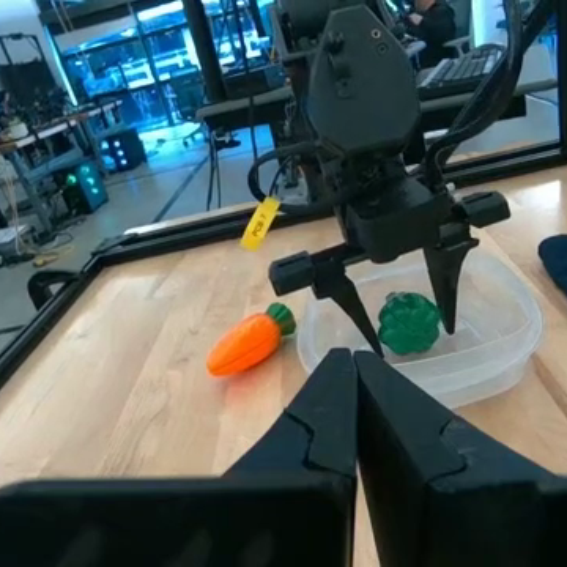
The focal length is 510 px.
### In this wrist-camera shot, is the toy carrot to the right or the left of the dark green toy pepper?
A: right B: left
B

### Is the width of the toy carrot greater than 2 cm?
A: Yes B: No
A

